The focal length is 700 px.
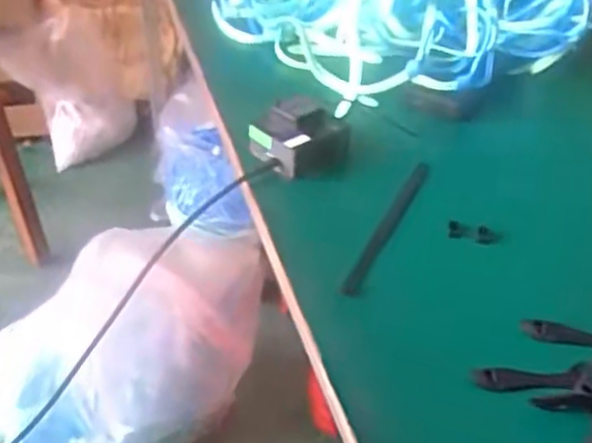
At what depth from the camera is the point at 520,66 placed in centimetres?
87.1

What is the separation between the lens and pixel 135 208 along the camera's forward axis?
6.174 ft

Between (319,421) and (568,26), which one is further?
(319,421)

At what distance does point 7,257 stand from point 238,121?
3.230 feet

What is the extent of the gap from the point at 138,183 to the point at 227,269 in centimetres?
68.7

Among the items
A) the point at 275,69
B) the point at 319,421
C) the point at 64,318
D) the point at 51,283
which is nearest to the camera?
the point at 275,69

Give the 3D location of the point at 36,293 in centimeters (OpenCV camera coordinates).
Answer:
(-60.2, 16.7, 161.7)

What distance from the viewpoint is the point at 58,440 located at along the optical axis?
1132 millimetres

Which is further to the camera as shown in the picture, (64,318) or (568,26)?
(64,318)

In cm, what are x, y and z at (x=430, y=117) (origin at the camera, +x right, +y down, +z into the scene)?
(15.1, -11.7, 79.4)

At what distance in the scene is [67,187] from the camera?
6.479ft

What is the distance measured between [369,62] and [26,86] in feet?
4.764

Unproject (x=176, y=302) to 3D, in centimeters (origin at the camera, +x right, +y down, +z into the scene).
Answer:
(-19.6, 13.4, 115.1)

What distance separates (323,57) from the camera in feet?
2.985

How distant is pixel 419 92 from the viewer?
778 millimetres

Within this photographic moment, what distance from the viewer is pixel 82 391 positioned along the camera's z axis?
1.120 m

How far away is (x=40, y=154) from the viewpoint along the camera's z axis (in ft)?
6.705

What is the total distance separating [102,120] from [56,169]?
199mm

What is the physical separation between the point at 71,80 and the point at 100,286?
3.842 ft

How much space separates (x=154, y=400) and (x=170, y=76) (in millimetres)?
1349

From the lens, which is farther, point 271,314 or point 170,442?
point 271,314

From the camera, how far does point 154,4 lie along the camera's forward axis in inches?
82.17

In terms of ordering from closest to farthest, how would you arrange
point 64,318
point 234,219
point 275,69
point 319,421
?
point 275,69
point 64,318
point 319,421
point 234,219
